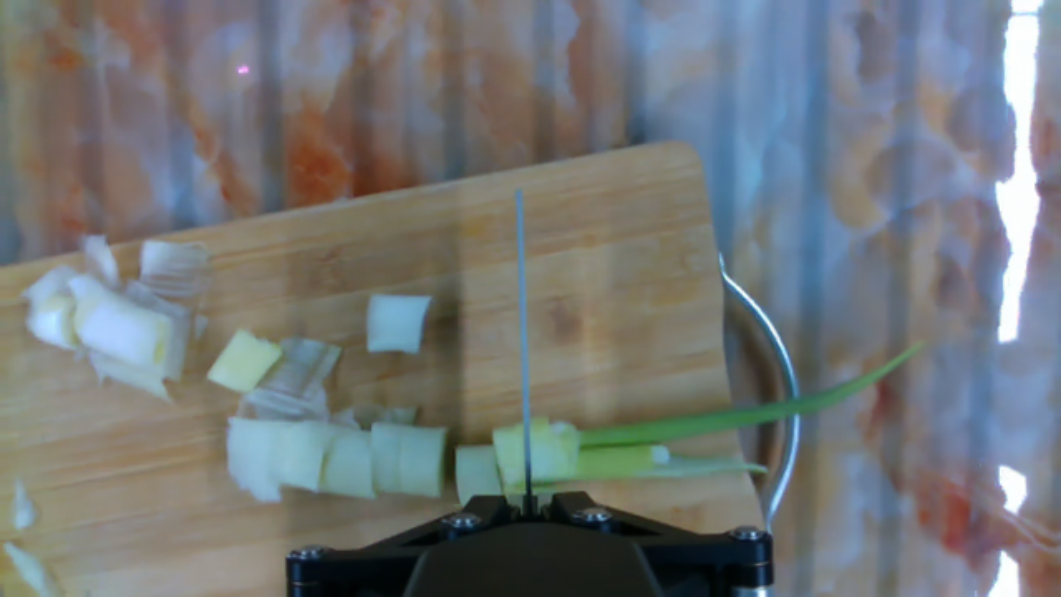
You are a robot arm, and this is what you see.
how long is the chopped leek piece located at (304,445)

2.7 centimetres.

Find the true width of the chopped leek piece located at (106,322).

2.3 centimetres.

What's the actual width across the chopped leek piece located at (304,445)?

1.9 centimetres.

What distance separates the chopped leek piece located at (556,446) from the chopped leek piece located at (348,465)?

8.7 centimetres.

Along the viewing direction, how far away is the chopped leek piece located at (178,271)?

31.9 centimetres.

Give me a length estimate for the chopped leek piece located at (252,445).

3.1 centimetres.

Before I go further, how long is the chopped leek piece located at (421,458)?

2.9 centimetres.

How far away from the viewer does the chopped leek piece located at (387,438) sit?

31.5 centimetres.

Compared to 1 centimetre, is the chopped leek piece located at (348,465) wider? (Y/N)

Y.

